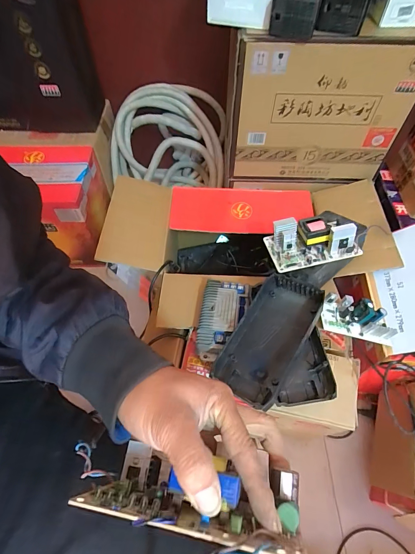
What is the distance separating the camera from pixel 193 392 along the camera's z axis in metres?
0.238

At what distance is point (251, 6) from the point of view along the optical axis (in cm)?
53.3

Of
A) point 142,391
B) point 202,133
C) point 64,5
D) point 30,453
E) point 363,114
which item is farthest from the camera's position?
point 202,133

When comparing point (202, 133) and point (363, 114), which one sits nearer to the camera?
point (363, 114)

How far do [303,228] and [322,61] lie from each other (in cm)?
31.3

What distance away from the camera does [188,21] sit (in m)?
0.846

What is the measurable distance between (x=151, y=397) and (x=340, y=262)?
1.601 ft

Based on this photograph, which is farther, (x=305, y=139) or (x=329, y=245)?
(x=305, y=139)

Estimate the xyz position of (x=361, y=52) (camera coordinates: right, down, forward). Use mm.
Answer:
(287, -418, 573)

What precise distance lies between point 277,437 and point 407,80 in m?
0.705

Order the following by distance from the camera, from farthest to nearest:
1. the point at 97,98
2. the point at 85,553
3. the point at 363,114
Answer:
the point at 97,98 → the point at 363,114 → the point at 85,553

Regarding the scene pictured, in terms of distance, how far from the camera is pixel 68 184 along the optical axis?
811mm

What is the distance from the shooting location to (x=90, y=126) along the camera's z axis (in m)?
0.923

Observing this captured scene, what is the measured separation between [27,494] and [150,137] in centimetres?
105.4

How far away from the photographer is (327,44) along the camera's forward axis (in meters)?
0.560

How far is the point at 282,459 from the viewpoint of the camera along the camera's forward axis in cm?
25.6

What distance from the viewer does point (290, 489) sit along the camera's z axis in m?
0.230

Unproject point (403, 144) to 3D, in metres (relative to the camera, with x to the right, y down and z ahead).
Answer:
(0.472, -0.319, 0.744)

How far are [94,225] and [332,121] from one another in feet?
2.301

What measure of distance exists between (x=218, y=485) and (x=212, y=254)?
0.791 m

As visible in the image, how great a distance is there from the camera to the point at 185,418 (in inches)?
8.64

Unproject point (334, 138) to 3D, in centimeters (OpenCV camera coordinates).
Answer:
(29.4, -32.2, 71.5)

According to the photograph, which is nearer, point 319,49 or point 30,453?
point 30,453
